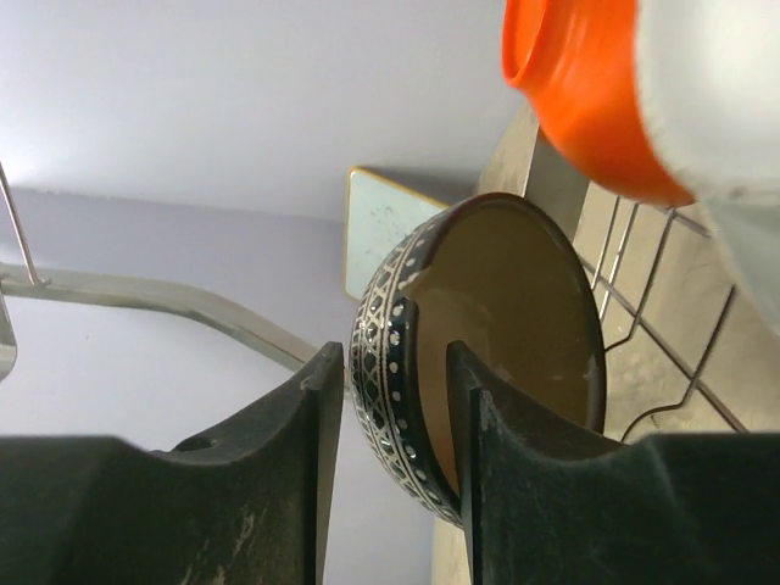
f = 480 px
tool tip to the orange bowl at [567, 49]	97 mm.
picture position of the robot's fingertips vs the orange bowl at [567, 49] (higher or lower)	Lower.
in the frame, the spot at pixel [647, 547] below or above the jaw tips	Below.
